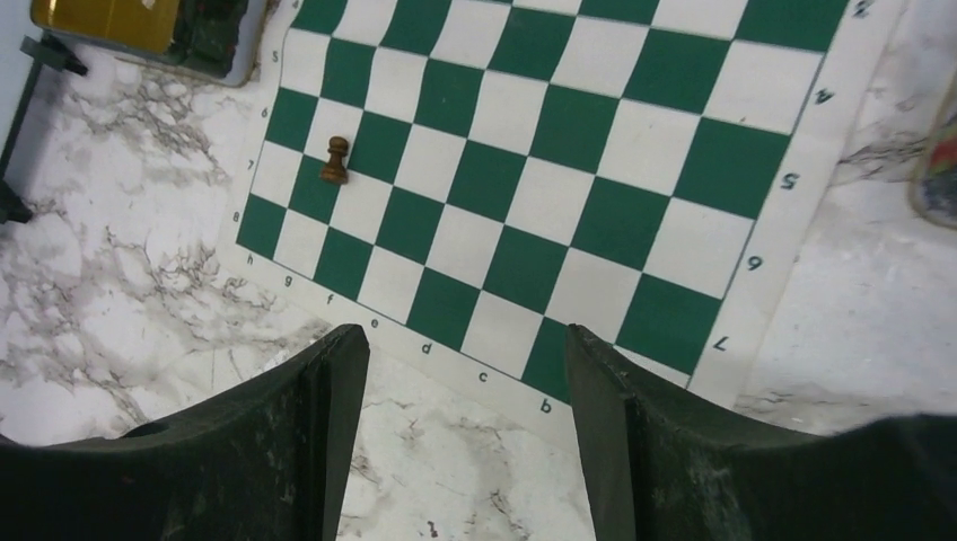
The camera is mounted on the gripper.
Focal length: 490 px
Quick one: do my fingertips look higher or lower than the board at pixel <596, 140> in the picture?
lower

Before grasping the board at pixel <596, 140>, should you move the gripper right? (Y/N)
Y

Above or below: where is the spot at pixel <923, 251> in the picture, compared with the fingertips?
above

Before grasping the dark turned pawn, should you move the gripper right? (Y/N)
N

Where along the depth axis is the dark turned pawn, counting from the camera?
11.5 inches

